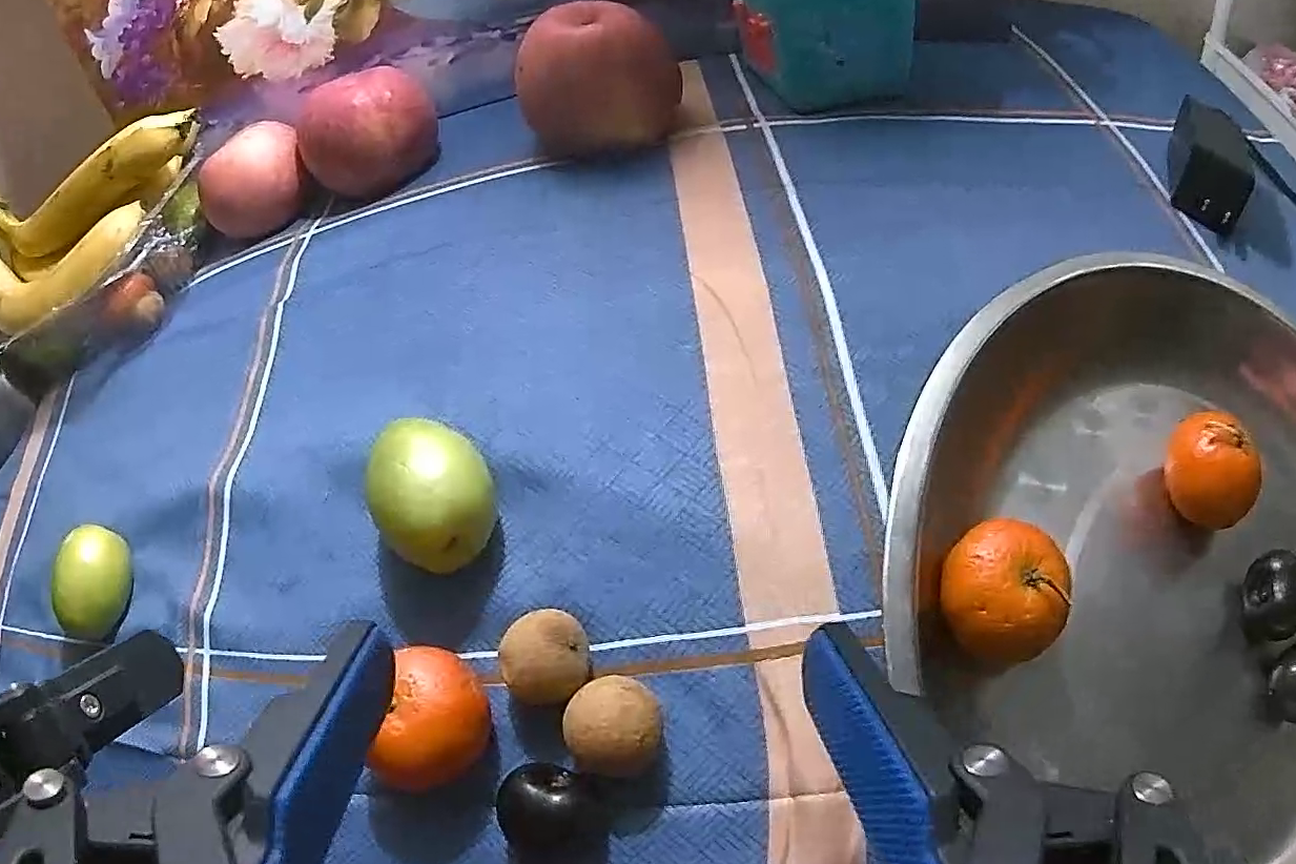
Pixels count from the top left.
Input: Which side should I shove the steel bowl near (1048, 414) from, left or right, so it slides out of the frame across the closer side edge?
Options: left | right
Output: left
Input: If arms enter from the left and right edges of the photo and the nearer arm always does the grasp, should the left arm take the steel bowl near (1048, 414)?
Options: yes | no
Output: no
